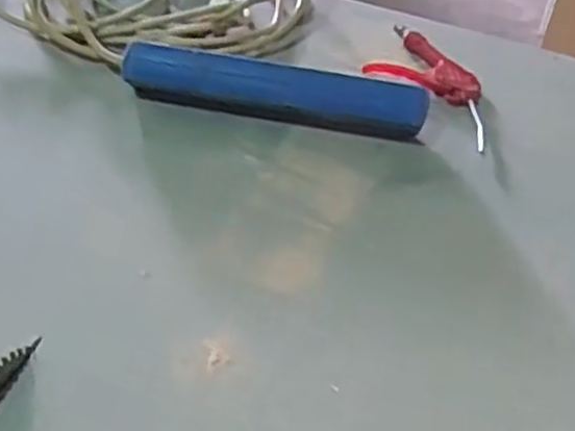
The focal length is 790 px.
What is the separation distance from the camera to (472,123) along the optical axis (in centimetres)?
82.4

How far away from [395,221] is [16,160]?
346 millimetres

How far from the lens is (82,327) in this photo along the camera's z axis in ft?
1.952

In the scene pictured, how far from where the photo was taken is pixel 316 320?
0.632 metres

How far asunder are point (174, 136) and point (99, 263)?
0.645 feet

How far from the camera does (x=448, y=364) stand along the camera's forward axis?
598 millimetres

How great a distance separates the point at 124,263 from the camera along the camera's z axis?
25.33 inches

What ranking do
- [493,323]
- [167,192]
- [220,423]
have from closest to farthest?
1. [220,423]
2. [493,323]
3. [167,192]

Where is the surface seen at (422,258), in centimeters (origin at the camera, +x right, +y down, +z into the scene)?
(11.6, 3.7, 68.1)

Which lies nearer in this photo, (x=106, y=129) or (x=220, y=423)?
(x=220, y=423)

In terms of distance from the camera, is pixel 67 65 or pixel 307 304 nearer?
pixel 307 304

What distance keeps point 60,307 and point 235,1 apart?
0.455m

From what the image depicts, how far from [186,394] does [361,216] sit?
0.802ft

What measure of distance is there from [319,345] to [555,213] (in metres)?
0.289

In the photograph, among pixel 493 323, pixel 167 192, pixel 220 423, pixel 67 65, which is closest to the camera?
pixel 220 423

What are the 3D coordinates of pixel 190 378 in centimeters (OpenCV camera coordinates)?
(-7.2, 12.0, 58.2)

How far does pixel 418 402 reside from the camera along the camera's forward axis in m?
0.574

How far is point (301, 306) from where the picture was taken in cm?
64.2

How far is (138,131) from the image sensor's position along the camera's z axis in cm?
79.0

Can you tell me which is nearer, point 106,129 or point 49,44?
point 106,129

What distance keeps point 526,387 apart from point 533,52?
20.69 inches

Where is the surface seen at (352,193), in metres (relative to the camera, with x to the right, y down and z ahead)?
(0.061, -0.021, 0.745)

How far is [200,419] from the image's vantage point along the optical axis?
0.558 metres
